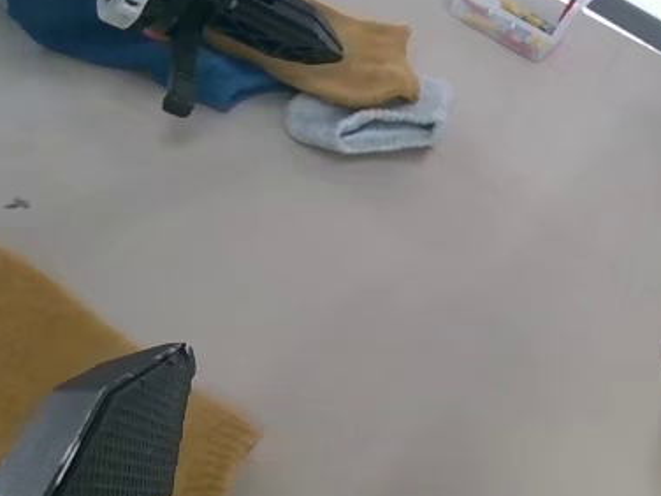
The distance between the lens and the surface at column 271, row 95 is 41.0 cm.
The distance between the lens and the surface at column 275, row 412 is 24.7 cm.
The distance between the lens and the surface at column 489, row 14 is 56.3 cm.
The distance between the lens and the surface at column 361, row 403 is 26.1 cm.
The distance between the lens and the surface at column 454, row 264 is 34.3 cm.
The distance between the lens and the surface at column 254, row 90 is 39.7 cm.
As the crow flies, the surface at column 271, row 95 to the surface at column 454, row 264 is 15.0 cm.
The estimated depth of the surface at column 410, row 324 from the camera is 30.3 cm.
